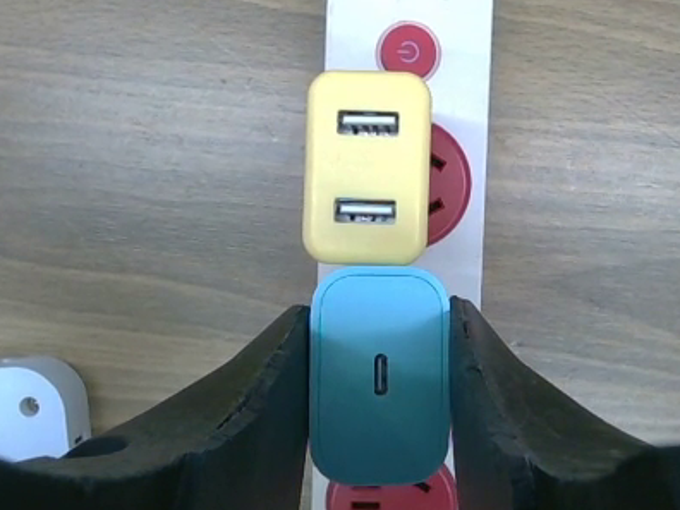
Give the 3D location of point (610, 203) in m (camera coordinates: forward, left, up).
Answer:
(0.208, -0.086, 0.016)

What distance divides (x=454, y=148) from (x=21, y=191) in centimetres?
13.8

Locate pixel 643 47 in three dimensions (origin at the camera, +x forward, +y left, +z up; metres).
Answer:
(0.203, -0.095, 0.066)

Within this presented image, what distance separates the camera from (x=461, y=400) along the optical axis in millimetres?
110

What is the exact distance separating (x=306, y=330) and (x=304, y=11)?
0.393ft

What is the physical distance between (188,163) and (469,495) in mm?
152

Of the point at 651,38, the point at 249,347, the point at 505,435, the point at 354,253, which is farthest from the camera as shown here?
the point at 651,38

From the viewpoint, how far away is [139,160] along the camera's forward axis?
219mm

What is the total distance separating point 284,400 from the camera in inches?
4.39

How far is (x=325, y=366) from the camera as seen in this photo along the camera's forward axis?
0.133m

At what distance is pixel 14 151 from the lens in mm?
222

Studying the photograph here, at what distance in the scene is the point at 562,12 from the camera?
20.4 centimetres

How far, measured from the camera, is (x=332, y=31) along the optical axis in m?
0.182

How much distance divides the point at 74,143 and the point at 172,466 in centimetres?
17.8

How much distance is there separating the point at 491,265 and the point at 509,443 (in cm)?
14.4

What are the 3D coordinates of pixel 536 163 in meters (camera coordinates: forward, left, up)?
(0.209, -0.062, 0.029)

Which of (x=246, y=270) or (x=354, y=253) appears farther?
(x=246, y=270)

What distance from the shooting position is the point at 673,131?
0.671 ft

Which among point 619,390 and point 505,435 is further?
point 619,390

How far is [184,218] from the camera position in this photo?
0.721ft

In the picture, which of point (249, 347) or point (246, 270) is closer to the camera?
point (249, 347)

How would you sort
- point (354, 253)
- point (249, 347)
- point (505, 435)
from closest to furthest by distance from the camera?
1. point (505, 435)
2. point (249, 347)
3. point (354, 253)

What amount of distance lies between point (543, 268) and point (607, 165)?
3.8 cm
